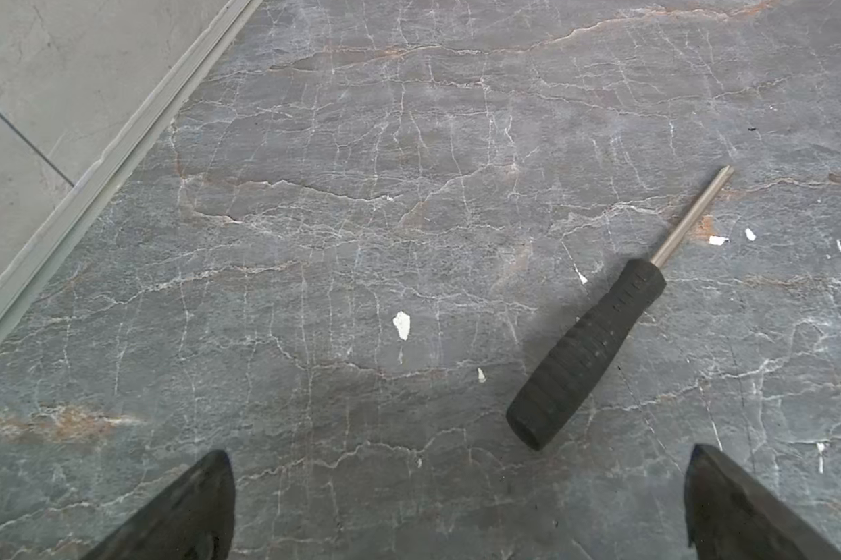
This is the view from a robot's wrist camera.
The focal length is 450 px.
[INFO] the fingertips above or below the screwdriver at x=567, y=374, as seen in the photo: Below.
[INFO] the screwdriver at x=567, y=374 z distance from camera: 13.6 cm.
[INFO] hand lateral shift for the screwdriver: Right 3.3 cm.
